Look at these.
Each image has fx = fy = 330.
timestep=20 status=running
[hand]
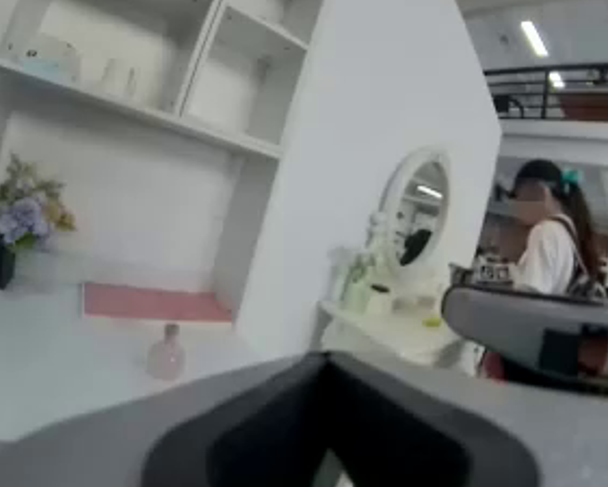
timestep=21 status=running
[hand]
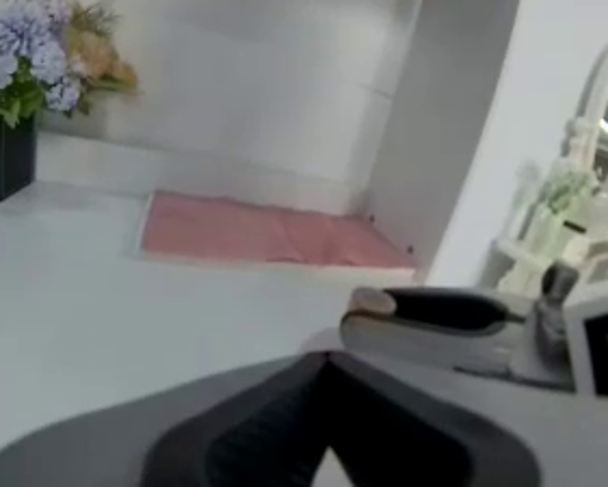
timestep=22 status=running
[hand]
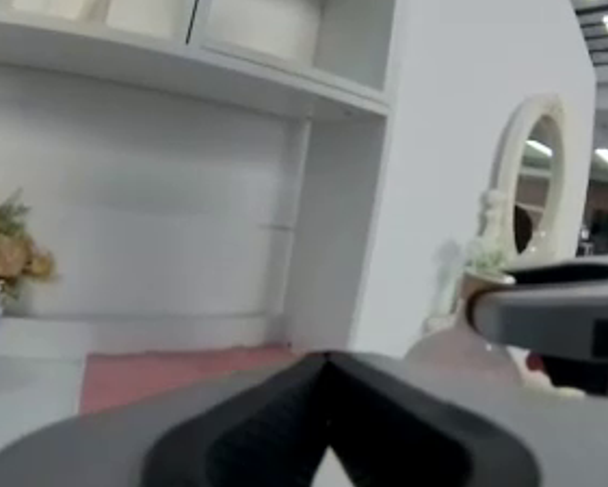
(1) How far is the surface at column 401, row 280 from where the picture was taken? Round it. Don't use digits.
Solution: Seventy-nine centimetres
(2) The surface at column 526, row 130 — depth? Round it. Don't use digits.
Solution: Eighty-three centimetres
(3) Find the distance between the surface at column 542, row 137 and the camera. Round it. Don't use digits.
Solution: One hundred two centimetres
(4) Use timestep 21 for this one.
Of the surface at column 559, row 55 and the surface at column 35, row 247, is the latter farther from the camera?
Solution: No
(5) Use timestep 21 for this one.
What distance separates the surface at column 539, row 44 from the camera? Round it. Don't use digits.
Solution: Sixty centimetres
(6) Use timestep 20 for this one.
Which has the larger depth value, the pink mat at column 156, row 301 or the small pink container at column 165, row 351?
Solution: The pink mat
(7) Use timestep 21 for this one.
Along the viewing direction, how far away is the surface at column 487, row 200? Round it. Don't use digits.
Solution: Seventy-five centimetres
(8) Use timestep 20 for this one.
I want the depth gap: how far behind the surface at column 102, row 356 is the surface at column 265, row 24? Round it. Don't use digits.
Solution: Nine centimetres
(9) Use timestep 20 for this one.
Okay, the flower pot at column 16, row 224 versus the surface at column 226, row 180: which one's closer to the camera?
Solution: The flower pot at column 16, row 224
